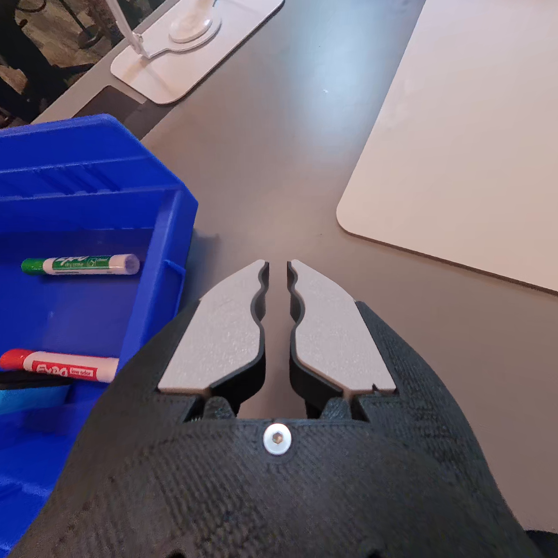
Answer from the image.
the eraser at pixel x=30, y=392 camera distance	17 centimetres
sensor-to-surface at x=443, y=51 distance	22 centimetres
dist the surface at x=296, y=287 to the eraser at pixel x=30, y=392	21 centimetres
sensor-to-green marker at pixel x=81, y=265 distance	21 centimetres
